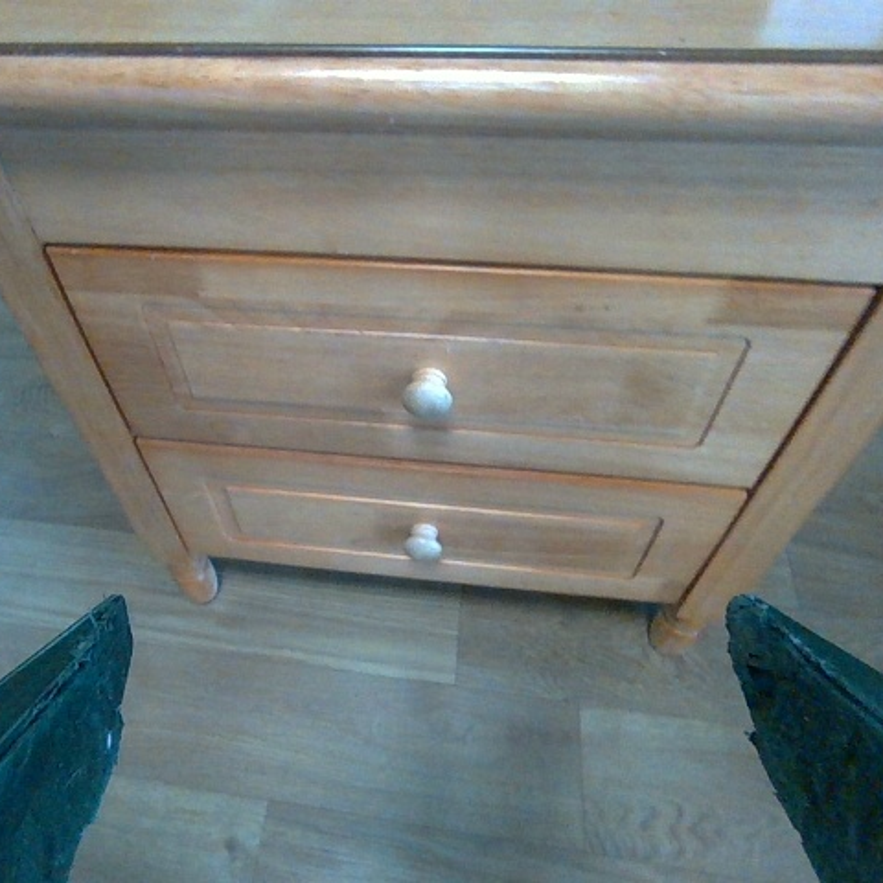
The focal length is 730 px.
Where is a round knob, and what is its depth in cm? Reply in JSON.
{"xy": [425, 396], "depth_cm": 36.0}
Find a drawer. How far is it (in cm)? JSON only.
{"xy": [606, 538], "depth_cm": 47.2}
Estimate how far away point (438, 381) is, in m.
0.366
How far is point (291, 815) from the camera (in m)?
0.553
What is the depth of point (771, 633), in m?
0.089
